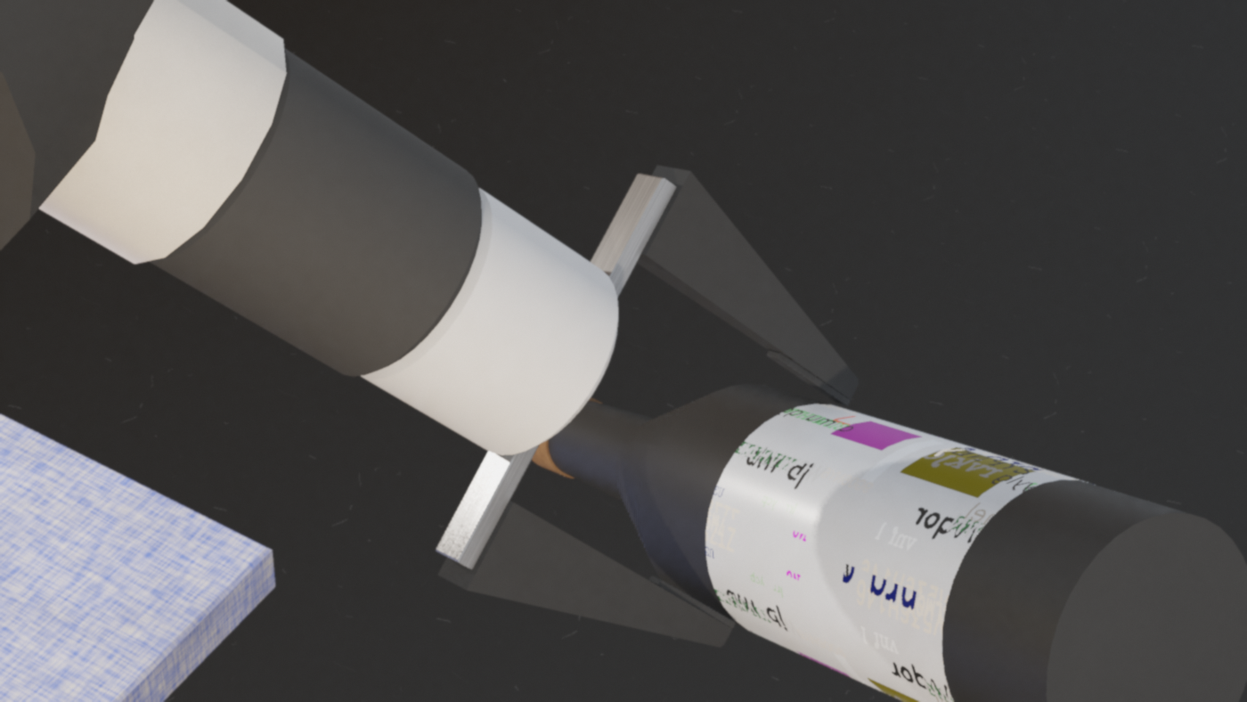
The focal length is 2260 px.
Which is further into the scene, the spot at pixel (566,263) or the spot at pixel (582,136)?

The spot at pixel (582,136).

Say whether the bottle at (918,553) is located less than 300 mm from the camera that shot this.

No.

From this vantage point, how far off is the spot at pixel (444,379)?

608 mm.

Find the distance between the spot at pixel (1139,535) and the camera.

577 mm.

